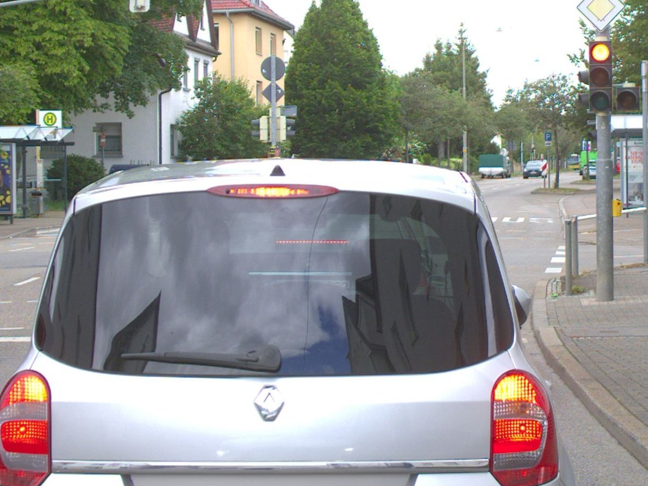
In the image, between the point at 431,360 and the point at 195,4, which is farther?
the point at 195,4

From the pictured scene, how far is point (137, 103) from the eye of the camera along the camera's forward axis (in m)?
68.9

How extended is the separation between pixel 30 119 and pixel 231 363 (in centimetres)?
5828

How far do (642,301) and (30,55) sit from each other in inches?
1720

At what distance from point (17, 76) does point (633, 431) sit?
42.3m

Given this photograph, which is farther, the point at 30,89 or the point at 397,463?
the point at 30,89

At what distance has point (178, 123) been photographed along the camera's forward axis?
7938 centimetres

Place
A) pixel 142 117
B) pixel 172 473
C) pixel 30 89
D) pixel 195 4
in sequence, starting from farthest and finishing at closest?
pixel 142 117 > pixel 195 4 > pixel 30 89 > pixel 172 473

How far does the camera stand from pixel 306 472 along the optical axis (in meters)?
4.74

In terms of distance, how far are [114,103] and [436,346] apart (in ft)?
225

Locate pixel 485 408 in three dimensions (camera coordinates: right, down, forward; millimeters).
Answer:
(421, 427, 4843)

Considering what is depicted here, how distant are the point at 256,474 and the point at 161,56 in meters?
65.8

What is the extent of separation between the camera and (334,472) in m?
4.76

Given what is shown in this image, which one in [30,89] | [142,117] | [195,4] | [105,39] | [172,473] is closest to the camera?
[172,473]

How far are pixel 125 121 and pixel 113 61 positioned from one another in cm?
1230

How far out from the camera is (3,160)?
2104 inches

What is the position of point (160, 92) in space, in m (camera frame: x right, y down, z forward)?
(-6.05, -5.55, 68.94)

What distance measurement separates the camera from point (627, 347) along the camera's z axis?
15468 mm

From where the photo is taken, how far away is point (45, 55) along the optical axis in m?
61.9

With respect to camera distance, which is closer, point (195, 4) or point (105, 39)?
point (105, 39)

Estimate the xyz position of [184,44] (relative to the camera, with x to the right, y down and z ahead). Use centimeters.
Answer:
(-522, -734, 6958)

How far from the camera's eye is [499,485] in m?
4.81

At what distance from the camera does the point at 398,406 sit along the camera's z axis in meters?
4.75
